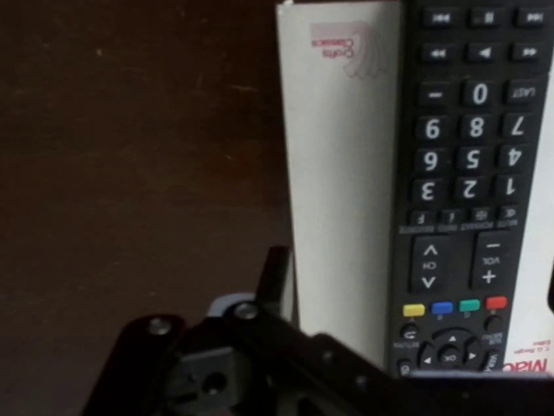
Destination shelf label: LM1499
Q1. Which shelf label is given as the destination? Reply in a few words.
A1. Shelf label LM1499

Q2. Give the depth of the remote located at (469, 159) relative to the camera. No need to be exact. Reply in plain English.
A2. The z-distance from the camera to the remote located at (469, 159) is 152 mm.

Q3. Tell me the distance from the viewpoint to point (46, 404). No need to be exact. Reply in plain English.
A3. The camera sees point (46, 404) at a depth of 219 mm.

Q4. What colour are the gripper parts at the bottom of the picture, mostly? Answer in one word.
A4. Black

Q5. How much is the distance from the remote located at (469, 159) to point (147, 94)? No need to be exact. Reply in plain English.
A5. The segment joining the remote located at (469, 159) and point (147, 94) has a length of 111 mm.

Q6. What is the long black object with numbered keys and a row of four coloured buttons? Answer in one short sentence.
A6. It is a remote control.

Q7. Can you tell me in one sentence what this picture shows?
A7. A black remote control lies on a white book on a dark brown surface, with part of a black gripper in view at the bottom.

